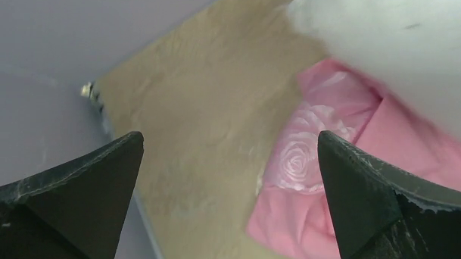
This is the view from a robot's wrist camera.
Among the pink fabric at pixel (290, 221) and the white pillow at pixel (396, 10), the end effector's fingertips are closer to the white pillow.
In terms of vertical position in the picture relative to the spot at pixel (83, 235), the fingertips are further up.
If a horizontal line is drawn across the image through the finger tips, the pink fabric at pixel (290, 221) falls below it.
